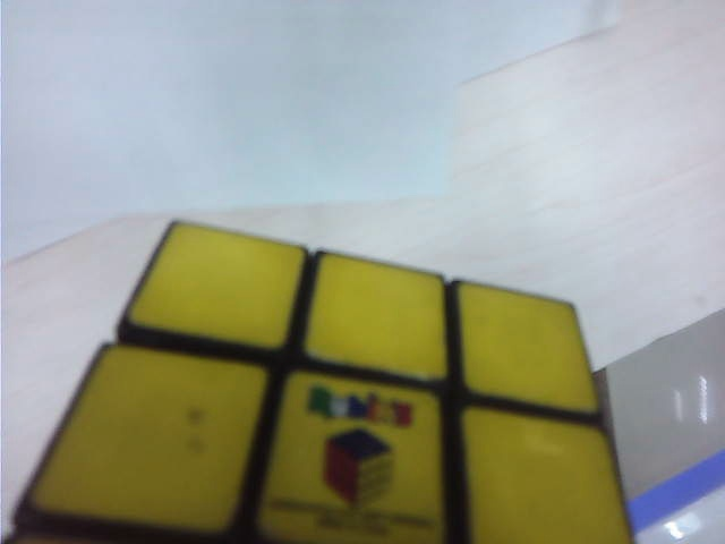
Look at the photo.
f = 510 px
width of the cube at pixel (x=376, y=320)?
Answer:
My estimate is 1.7 cm.
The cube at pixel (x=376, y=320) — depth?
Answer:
Depth: 6.3 cm.
